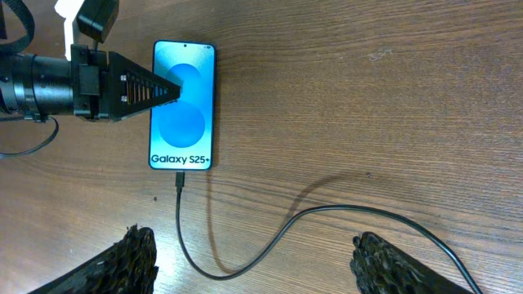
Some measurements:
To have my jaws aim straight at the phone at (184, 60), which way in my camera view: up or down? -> Up.
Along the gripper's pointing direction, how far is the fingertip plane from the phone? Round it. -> 27 centimetres.
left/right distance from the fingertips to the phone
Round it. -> Left 9 centimetres.
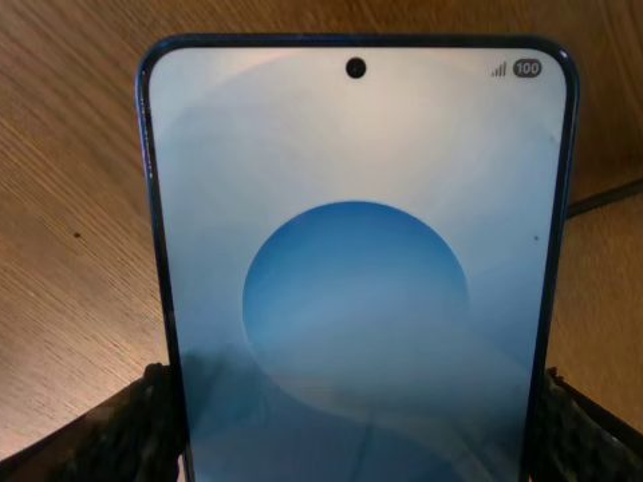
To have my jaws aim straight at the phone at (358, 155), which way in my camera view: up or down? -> Up.
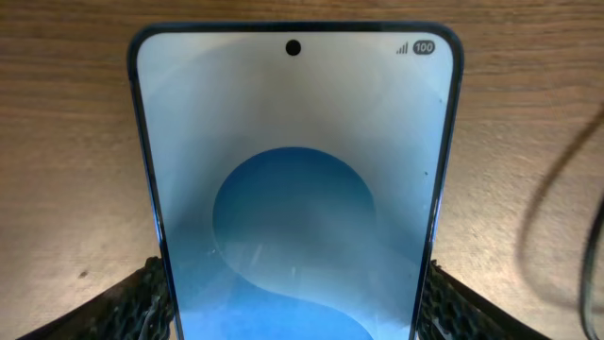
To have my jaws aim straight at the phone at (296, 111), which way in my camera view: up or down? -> Up.
